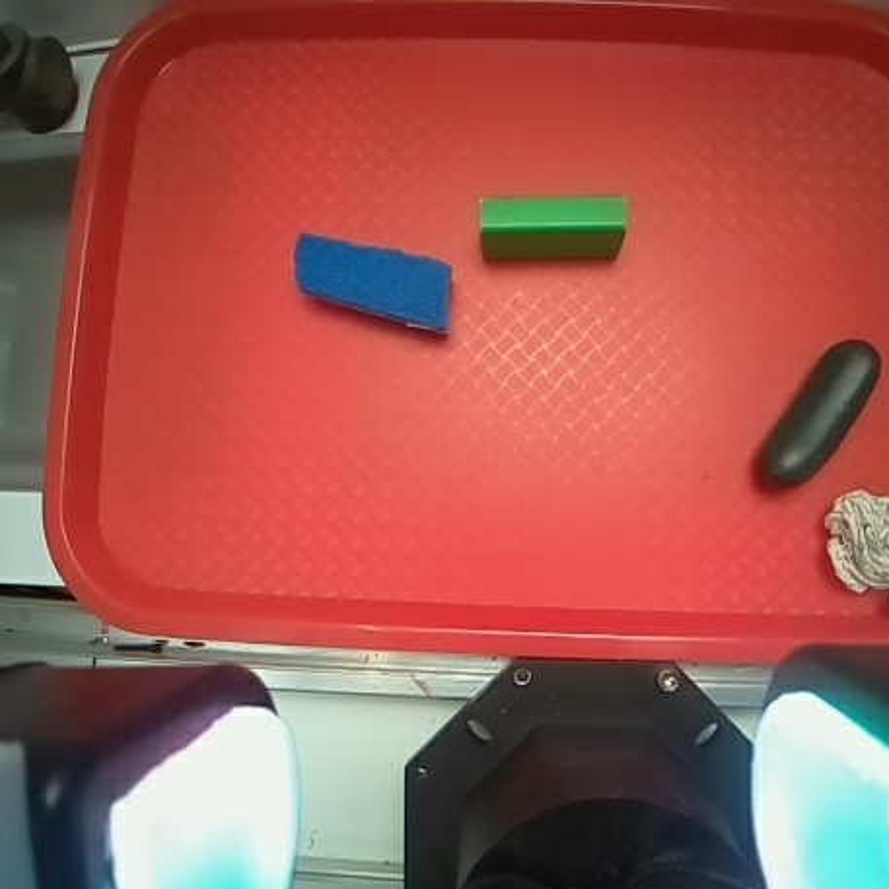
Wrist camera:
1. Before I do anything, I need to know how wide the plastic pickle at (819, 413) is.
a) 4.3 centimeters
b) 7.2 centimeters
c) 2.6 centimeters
c
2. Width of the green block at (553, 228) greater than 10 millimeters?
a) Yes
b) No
a
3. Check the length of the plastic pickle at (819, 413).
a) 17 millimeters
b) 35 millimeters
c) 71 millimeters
c
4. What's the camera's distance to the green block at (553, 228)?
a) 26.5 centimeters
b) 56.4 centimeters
a
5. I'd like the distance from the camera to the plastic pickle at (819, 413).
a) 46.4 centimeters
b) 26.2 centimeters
b
